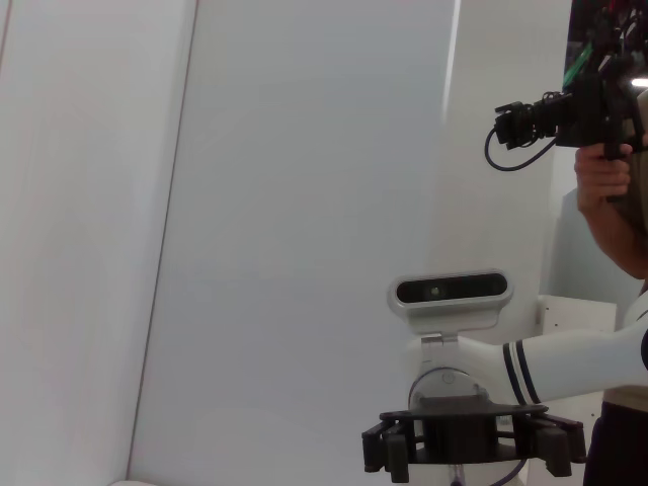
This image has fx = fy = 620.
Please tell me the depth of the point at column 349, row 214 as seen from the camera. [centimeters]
It's about 84.4cm away.

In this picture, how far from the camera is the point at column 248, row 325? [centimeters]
Roughly 84.7cm from the viewpoint.

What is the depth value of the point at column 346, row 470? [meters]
The camera is 0.806m from the point at column 346, row 470.

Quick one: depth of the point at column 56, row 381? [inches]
I'd say 26.8in.

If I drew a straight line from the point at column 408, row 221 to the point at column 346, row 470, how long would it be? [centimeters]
33.7cm or so.

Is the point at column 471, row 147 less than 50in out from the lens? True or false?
True.

